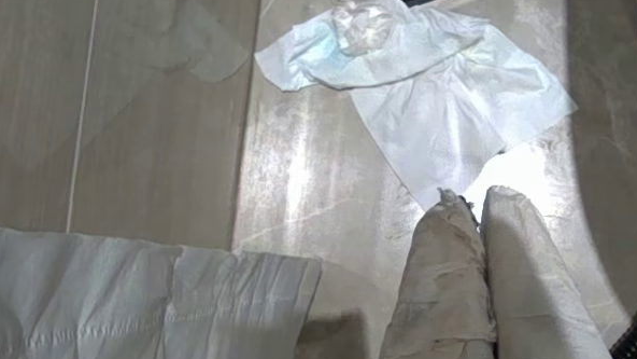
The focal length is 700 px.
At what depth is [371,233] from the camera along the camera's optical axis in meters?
0.636

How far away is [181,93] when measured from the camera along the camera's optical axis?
0.514 metres

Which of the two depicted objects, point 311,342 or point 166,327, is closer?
point 166,327

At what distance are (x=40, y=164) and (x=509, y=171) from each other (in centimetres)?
40.7

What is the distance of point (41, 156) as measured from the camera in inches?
13.90

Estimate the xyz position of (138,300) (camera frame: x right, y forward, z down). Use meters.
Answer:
(-0.052, 0.209, 0.036)

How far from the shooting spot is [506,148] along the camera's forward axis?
62.5 cm

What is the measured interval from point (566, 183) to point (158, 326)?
1.557 feet

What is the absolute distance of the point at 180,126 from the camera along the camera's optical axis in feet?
1.689

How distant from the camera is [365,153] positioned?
0.647m

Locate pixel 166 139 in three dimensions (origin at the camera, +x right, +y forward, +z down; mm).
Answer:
(-102, 496, -25)

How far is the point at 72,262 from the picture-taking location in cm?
17.1

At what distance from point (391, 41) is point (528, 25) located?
12.9 centimetres

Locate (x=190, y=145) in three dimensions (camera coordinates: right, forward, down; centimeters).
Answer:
(-9.4, 54.1, -2.4)

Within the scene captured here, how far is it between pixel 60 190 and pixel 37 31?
7.9 centimetres

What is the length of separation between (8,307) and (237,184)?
1.676 feet

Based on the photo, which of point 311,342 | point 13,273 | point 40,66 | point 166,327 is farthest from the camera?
point 311,342

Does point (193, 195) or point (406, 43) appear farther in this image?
point (406, 43)

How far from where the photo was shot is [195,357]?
10.49 inches

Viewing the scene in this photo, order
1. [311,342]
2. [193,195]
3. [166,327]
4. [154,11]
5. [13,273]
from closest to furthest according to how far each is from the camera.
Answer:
[13,273], [166,327], [154,11], [193,195], [311,342]

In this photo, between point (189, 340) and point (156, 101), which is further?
point (156, 101)

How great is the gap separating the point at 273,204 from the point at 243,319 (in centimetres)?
33.0

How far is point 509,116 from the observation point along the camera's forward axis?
62.5 centimetres
